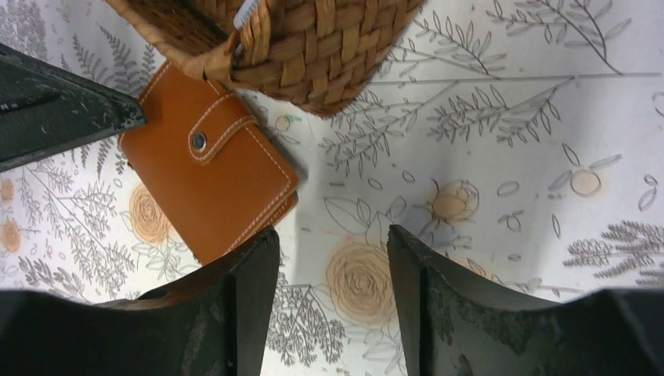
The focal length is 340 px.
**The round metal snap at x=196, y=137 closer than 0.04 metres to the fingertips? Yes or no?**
No.

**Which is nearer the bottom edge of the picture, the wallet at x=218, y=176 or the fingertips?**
The fingertips are nearer the bottom of the picture than the wallet at x=218, y=176.

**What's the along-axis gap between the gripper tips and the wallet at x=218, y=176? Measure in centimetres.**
The wallet at x=218, y=176: 3.5 centimetres.

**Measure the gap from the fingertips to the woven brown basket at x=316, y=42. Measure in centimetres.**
Estimated at 7.9 centimetres.

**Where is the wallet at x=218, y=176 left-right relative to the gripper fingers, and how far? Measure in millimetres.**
Should be 59 millimetres to the left.

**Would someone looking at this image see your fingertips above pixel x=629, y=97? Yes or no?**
No.

